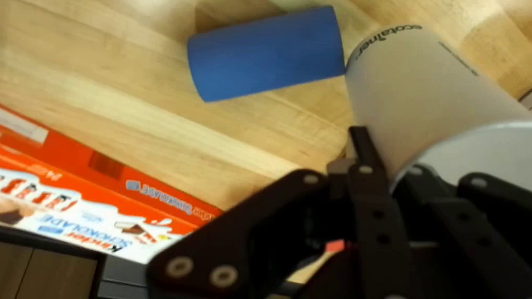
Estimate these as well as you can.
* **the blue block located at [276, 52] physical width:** 3.4 centimetres
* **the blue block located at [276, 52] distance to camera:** 18.1 centimetres
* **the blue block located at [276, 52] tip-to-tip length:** 7.3 centimetres
